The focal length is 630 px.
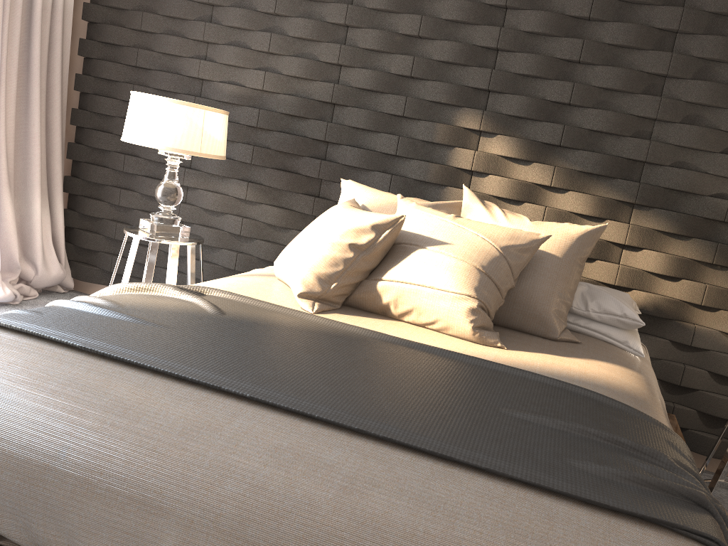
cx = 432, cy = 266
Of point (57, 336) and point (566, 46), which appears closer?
point (57, 336)

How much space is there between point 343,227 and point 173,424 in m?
1.06

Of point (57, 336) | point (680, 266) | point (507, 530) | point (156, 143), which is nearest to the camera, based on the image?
point (507, 530)

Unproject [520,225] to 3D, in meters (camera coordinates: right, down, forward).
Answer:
(0.35, -0.16, 2.50)

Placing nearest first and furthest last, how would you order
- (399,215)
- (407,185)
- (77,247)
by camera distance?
1. (399,215)
2. (407,185)
3. (77,247)

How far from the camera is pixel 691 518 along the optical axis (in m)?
1.24

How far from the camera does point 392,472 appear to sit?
1203 millimetres

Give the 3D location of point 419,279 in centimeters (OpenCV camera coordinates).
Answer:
(-5, 4, 215)

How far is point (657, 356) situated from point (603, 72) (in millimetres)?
1370

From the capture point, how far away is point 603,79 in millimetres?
2929

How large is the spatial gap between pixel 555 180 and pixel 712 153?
713mm

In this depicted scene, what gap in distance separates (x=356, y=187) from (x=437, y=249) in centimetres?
73

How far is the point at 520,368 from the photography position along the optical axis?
1.93 m

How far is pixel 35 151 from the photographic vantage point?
11.2 ft

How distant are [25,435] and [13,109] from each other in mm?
2760

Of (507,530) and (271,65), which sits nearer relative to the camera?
(507,530)

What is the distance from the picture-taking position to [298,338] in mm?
1736

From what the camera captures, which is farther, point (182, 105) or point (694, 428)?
point (694, 428)

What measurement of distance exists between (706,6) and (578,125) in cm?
75

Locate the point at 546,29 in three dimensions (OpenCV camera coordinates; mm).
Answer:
(538, -1122, 2956)

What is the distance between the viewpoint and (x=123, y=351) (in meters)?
1.45

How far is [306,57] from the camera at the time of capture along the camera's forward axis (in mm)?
3302

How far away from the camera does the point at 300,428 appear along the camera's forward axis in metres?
1.29
